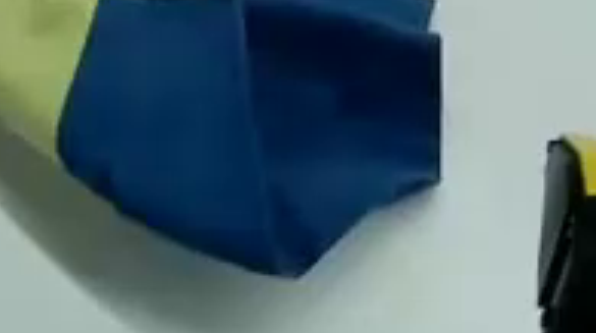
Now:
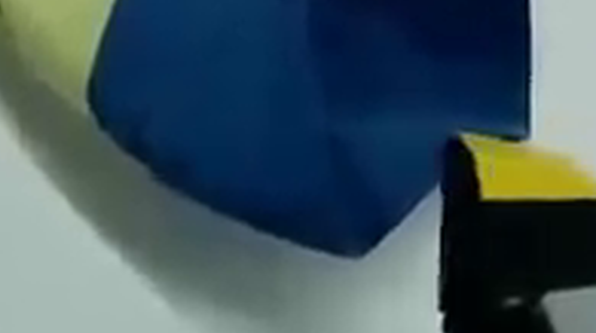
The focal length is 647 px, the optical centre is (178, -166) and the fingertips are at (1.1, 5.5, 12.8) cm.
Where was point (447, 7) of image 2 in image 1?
[370, 73]
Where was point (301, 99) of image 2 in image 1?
[244, 151]
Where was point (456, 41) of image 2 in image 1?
[377, 102]
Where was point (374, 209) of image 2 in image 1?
[308, 244]
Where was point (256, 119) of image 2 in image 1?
[205, 170]
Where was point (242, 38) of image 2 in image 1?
[193, 98]
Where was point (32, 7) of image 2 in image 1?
[2, 63]
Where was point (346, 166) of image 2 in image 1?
[284, 210]
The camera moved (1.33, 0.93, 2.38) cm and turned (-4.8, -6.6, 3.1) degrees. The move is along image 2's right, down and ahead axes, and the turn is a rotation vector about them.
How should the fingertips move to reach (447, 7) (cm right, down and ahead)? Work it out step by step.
In image 1: (370, 73)
Lens distortion: too large to triangulate
Depth by eye ≈ 18.6 cm
Right of the camera ≈ 8.4 cm
Down from the camera ≈ 5.4 cm
Offset = (right, down, depth) - fingertips = (8.4, 5.4, 18.6) - (1.1, 5.5, 12.8) = (7.3, -0.1, 5.8) cm
Would closing now pinch that exact spot? no
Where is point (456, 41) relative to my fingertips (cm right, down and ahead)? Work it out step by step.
In image 1: (377, 102)
Lens distortion: too large to triangulate
Depth by eye ≈ 18.2 cm
Right of the camera ≈ 8.7 cm
Down from the camera ≈ 6.5 cm
Offset = (right, down, depth) - fingertips = (8.7, 6.5, 18.2) - (1.1, 5.5, 12.8) = (7.6, 1.0, 5.4) cm
Would closing now pinch that exact spot? no
